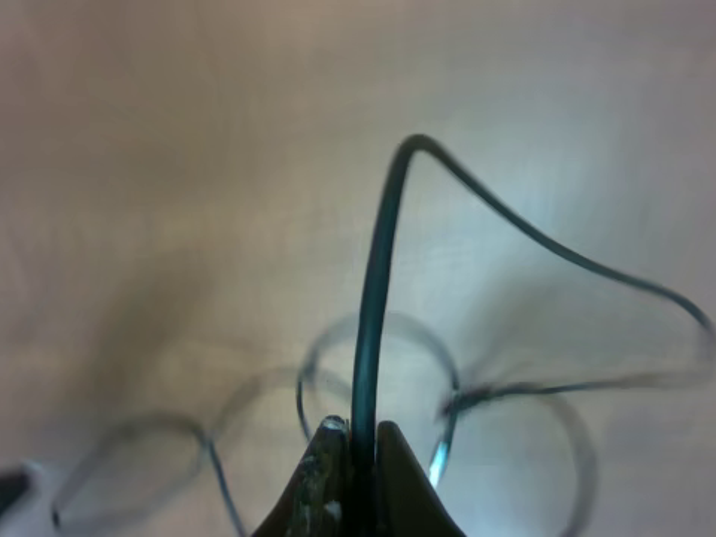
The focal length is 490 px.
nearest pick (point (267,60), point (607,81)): point (607,81)
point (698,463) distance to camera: 0.356 m
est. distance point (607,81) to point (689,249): 0.148 m
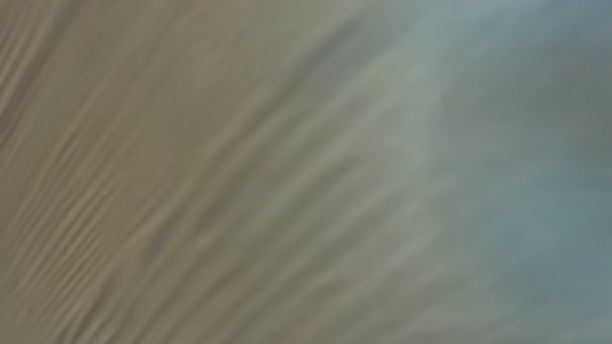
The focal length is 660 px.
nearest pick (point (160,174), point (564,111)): point (564,111)
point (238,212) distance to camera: 0.241 m
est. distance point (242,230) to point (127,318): 0.093 m
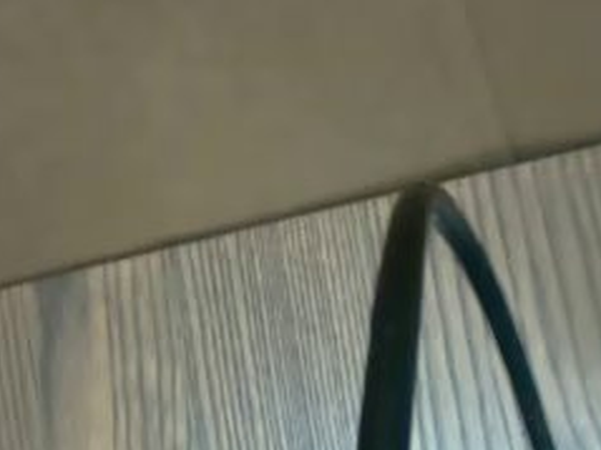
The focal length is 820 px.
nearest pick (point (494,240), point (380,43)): point (380,43)
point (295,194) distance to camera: 0.317 m
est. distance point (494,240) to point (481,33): 0.135 m
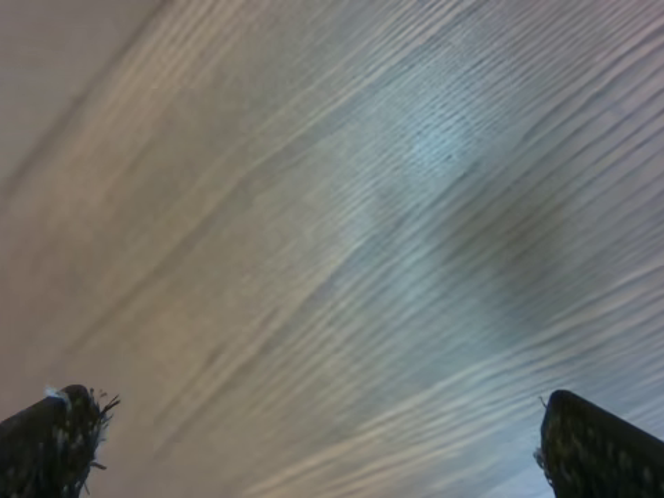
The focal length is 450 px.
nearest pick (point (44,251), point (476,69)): point (476,69)
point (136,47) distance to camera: 0.373 m
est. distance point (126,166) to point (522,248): 0.332 m
